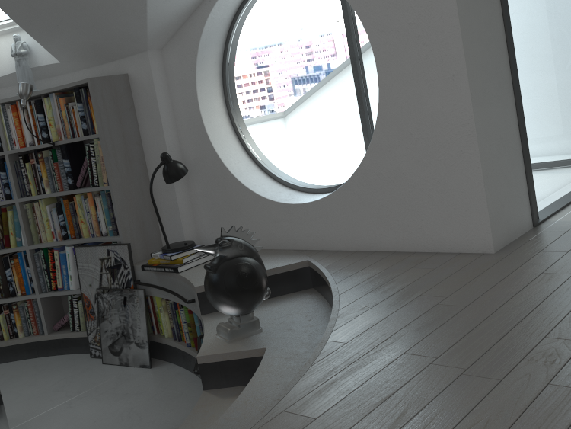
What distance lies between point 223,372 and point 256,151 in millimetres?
18436

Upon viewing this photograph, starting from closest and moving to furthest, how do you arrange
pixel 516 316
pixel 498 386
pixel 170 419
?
pixel 498 386 < pixel 516 316 < pixel 170 419

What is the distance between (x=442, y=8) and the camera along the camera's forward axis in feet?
11.0

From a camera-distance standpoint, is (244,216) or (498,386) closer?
(498,386)

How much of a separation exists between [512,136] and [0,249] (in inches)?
153

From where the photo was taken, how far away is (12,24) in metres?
5.03

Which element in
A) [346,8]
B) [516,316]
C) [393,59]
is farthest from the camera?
[346,8]

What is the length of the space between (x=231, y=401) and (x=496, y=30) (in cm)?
235

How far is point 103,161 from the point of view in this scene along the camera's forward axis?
4.74 meters

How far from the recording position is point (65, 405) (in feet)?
14.1

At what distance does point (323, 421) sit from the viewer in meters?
2.06

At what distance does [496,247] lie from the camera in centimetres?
354

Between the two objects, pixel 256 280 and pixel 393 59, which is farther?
pixel 393 59

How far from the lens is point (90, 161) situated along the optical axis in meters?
4.84

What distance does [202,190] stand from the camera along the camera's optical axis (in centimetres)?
484

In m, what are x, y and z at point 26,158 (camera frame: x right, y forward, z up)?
(-2.04, 5.19, 0.44)

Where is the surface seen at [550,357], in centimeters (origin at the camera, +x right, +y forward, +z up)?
(84, 223, -45)

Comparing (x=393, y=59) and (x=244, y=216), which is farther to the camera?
(x=244, y=216)

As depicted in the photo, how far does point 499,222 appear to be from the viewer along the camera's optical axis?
357 centimetres

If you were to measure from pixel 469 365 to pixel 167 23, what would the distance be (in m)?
3.11

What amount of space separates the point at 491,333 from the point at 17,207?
3.89 meters

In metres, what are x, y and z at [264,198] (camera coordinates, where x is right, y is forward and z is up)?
(-0.14, 4.46, 0.11)

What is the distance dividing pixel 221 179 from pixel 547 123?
939 inches
